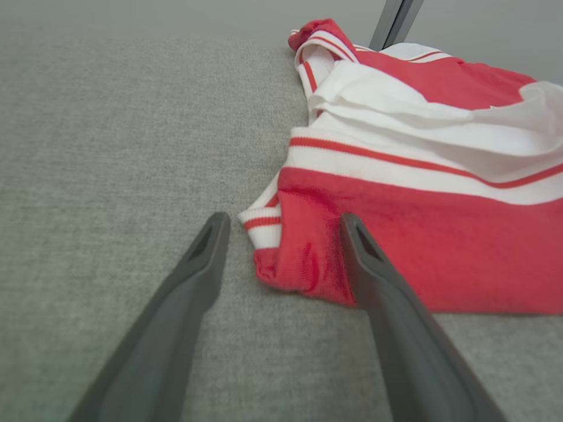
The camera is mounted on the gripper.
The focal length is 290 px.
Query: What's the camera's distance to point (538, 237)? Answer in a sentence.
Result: Seen from the camera, point (538, 237) lies at a depth of 11.1 cm.
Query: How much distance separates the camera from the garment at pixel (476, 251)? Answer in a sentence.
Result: The camera is separated from the garment at pixel (476, 251) by 10.3 cm.
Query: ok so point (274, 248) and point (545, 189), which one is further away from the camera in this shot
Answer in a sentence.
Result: Of the pair point (274, 248) and point (545, 189), the one farther out is point (545, 189).
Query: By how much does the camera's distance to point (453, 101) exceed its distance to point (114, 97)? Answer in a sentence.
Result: Behind point (114, 97), at a greater camera distance, sits point (453, 101), by 4.5 cm.
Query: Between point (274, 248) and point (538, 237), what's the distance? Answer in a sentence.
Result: Point (538, 237) lies at a distance from point (274, 248) of about 10.8 cm.
